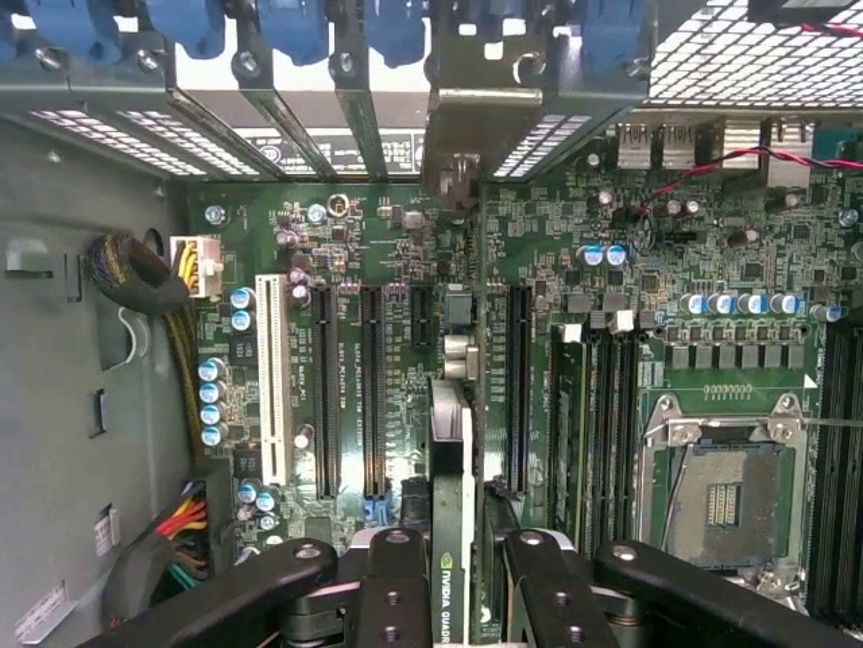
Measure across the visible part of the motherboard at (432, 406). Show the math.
Real size ≈ 27.0 cm
Opposite edges: (204, 419), (821, 386)
Size in the image = sqrt((821 - 204)^2 + (419 - 386)^2) = 618 px
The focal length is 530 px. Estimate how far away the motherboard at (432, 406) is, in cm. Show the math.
Distance = focal length * real size / size in the image = 530 * 27.0 / 618 = 23.2 cm
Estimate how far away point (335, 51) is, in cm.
10.9
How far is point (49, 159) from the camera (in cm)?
14.4
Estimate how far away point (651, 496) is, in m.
0.236
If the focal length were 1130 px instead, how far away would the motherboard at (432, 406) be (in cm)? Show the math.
Distance = focal length * real size / size in the image = 1130 * 27.0 / 618 = 49.4 cm
